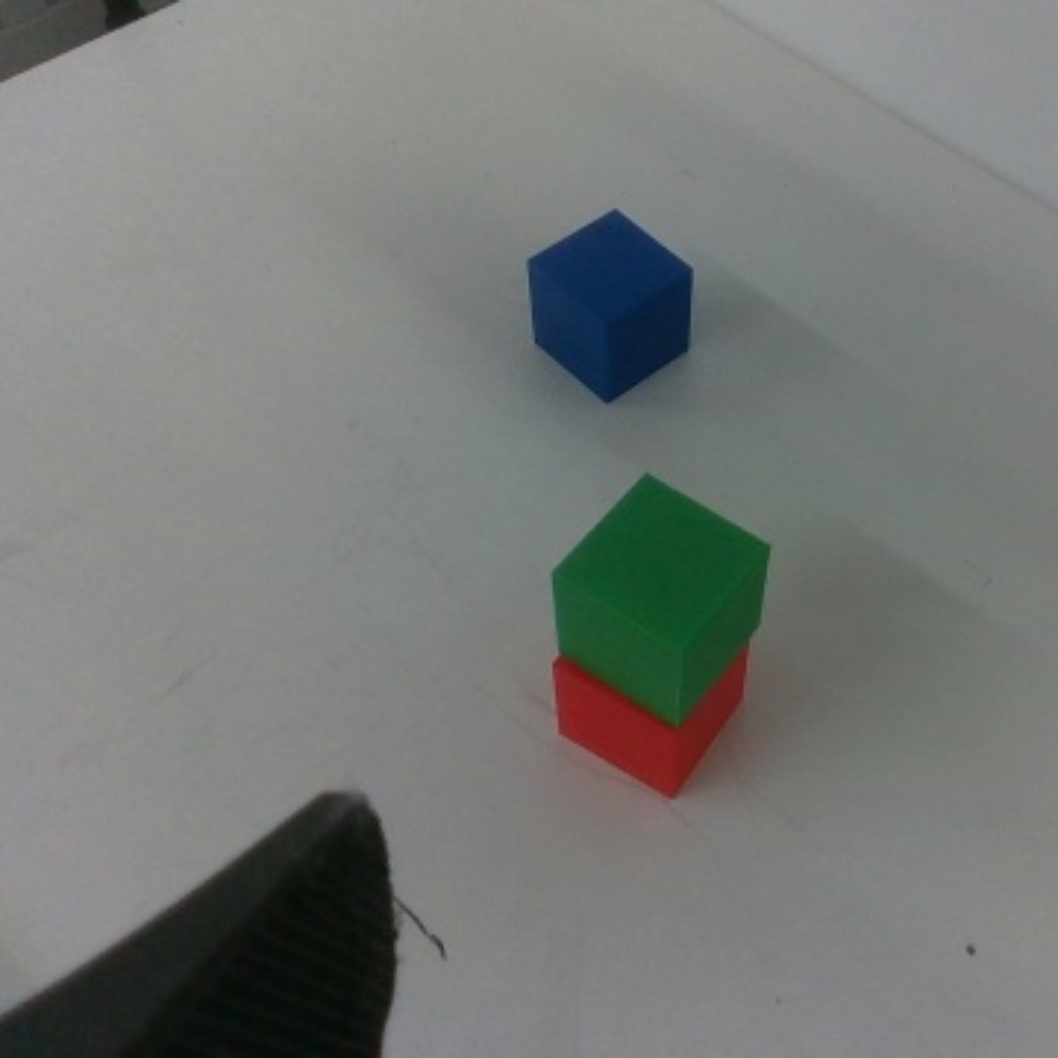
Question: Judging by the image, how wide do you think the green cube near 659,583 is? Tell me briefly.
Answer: 0.064 metres wide.

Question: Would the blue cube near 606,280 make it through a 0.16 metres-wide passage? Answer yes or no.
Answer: yes

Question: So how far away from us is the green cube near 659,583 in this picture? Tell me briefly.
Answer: Approximately 0.409 metres.

